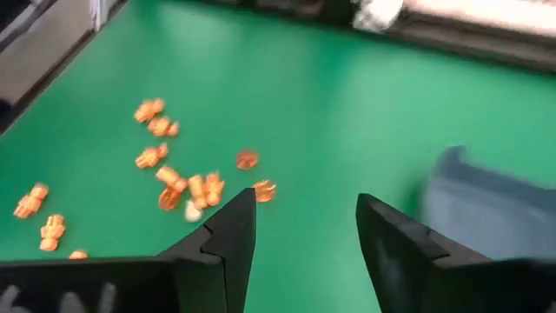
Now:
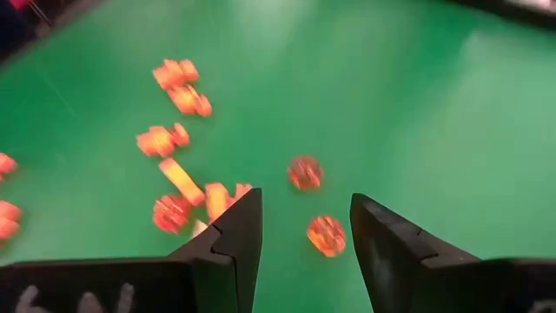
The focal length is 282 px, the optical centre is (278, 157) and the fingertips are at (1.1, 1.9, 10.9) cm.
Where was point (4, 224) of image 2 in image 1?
[58, 229]
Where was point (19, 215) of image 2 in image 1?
[63, 221]
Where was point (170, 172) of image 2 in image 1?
[163, 176]
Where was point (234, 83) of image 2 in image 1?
[191, 107]
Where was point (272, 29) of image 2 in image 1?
[210, 65]
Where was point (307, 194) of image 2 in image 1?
[250, 170]
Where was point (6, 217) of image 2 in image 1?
[58, 224]
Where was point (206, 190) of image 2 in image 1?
[188, 182]
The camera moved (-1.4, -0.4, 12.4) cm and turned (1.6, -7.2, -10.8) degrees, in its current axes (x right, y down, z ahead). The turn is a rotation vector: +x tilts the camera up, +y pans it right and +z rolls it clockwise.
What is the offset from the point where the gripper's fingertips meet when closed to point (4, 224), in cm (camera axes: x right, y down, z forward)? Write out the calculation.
In image 1: (58, 229)
Lens distortion: small
Without the rotation = (58, 229) rotated by (-1.6, 7.2, 10.8) degrees = (100, 195)
Disparity in x = 100 − 4 = 96 px
Pixels from centre = 100 − 278 = -178 px
Depth = (focal length × move right − pixels from centre × move ahead) / disparity = (282 × (-1.4) − (-178) × 12.4) / 96 = (-394.8 − (-2207.2)) / 96 = 1812.4 / 96 = 18.9 cm
Right of the camera ≈ -18.6 cm
Down from the camera ≈ 4.6 cm
From the fingertips = (right, down, depth) − fingertips = (-18.6, 4.6, 18.9) − (1.1, 1.9, 10.9) = (-19.7, 2.7, 8.0) cm
Would the fingertips close on that exact spot? no
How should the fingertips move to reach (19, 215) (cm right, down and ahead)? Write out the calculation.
In image 1: (63, 221)
Lens distortion: small
Without the rotation = (63, 221) rotated by (-1.6, 7.2, 10.8) degrees = (105, 188)
Disparity in x = 105 − 19 = 86 px
Pixels from centre = 105 − 278 = -173 px
Depth = (focal length × move right − pixels from centre × move ahead) / disparity = (282 × (-1.4) − (-173) × 12.4) / 86 = (-394.8 − (-2145.2)) / 86 = 1750.4 / 86 = 20.4 cm
Right of the camera ≈ -19.0 cm
Down from the camera ≈ 4.2 cm
From the fingertips = (right, down, depth) − fingertips = (-19.0, 4.2, 20.4) − (1.1, 1.9, 10.9) = (-20.1, 2.3, 9.5) cm
Would the fingertips close on that exact spot? no
